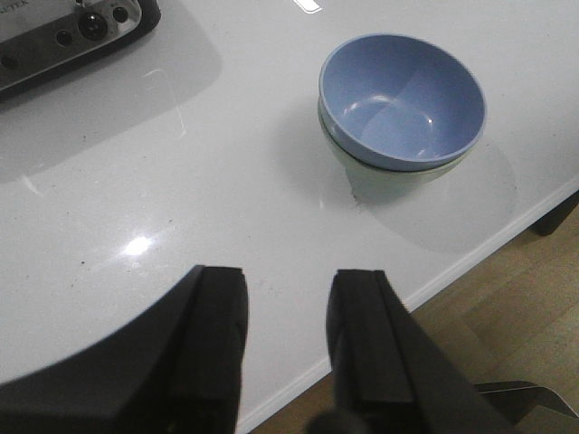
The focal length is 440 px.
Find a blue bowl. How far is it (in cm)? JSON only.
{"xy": [403, 104], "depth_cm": 40.8}
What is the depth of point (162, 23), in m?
0.520
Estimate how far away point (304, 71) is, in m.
0.467
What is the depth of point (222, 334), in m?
0.088
